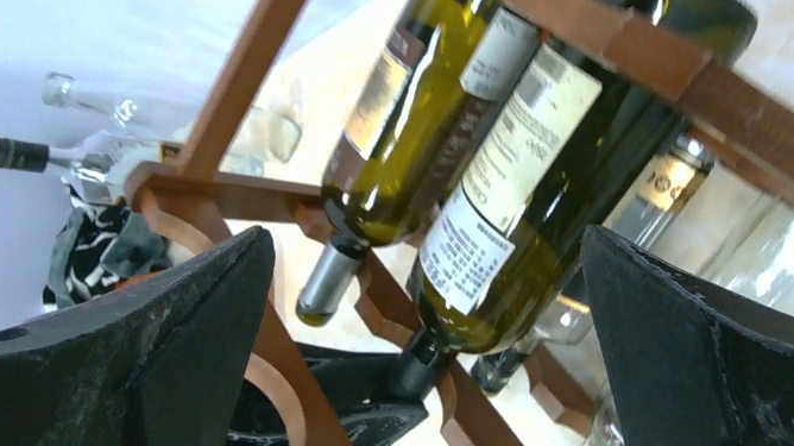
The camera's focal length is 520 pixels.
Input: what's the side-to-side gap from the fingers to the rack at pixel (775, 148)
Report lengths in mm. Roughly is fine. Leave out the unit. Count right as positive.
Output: 90
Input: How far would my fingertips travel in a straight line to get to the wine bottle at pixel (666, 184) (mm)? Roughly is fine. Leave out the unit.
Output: 208
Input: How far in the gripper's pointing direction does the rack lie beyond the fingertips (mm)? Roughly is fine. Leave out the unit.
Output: 7
